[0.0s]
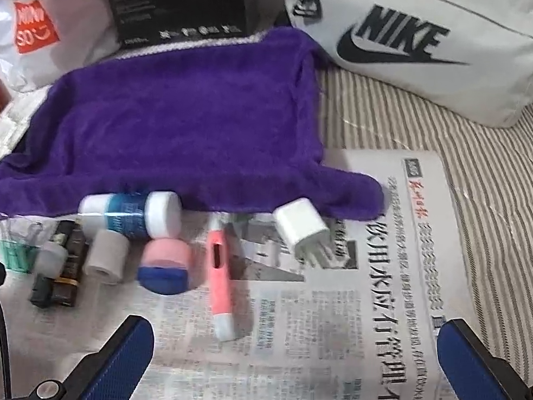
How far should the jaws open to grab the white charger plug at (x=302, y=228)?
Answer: about 1.2 inches
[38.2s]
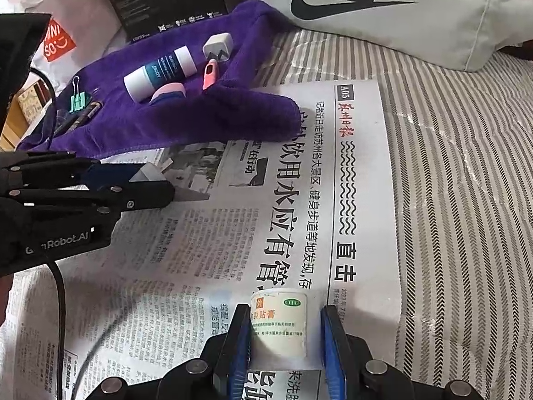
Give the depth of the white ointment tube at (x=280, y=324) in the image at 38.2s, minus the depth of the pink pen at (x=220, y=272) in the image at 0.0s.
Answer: -4.3 inches
